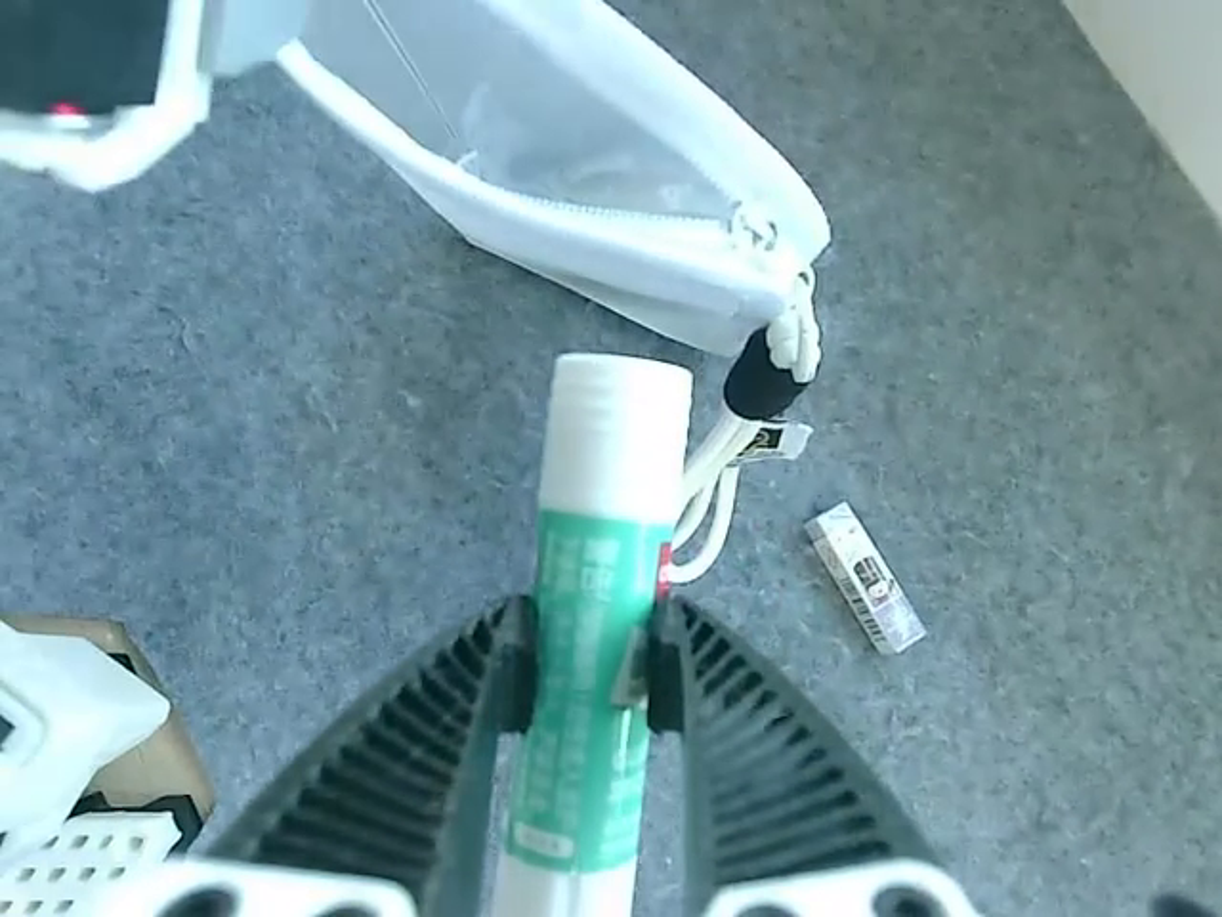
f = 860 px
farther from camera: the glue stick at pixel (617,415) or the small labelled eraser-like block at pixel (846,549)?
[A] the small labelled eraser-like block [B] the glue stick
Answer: [A] the small labelled eraser-like block
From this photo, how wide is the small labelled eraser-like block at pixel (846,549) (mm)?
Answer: 20 millimetres.
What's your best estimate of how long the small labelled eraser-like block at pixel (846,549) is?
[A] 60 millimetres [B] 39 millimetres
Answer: [A] 60 millimetres
